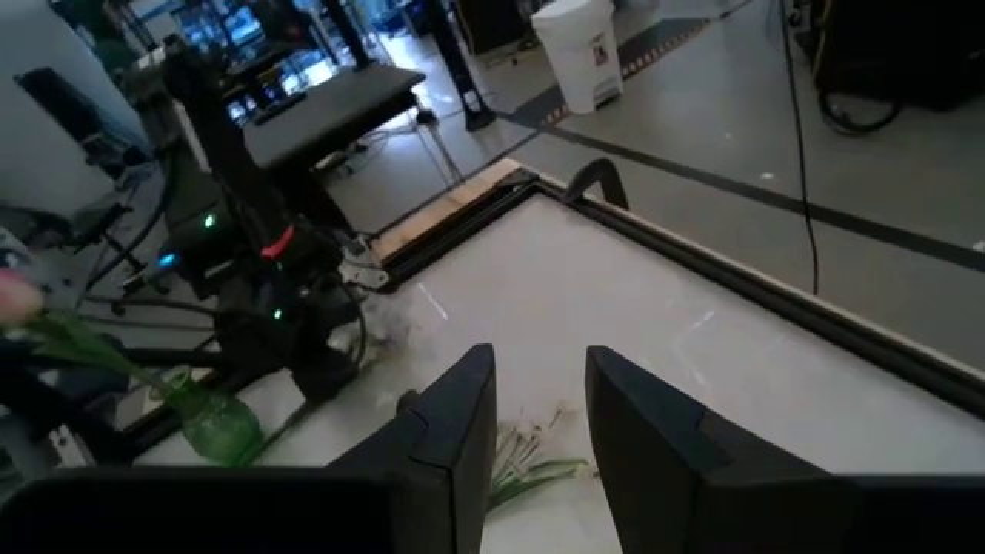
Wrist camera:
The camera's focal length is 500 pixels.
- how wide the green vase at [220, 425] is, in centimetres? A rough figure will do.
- Approx. 7cm
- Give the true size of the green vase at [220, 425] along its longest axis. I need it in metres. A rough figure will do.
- Approx. 0.12m
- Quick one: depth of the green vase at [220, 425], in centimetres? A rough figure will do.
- Approx. 58cm
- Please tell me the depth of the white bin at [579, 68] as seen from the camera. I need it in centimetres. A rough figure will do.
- Approx. 293cm
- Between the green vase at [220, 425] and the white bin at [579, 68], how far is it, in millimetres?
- Approx. 2862mm
